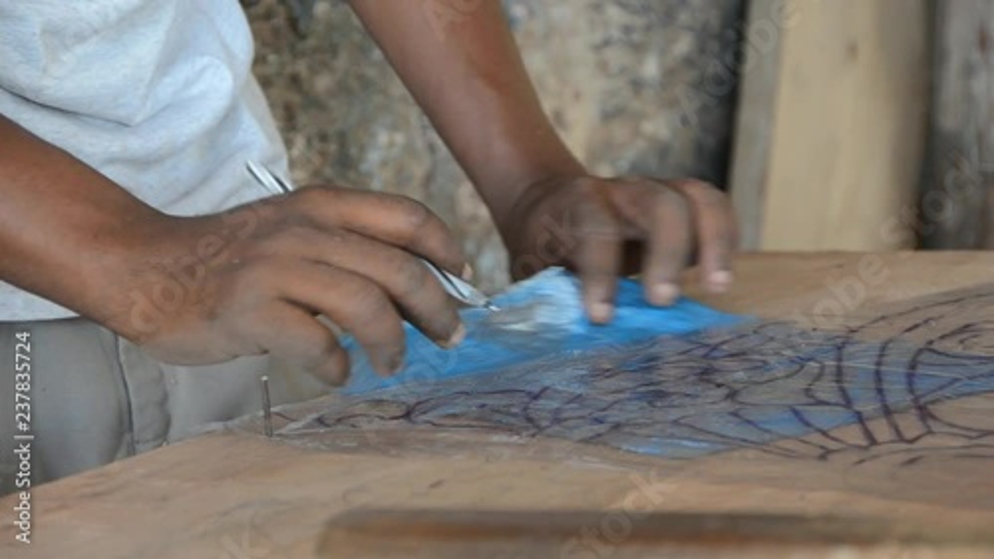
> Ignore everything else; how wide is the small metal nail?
0.004 meters
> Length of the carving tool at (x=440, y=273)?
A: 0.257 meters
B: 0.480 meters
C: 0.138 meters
C
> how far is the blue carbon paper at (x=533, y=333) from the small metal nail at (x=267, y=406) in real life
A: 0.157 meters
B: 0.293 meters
A
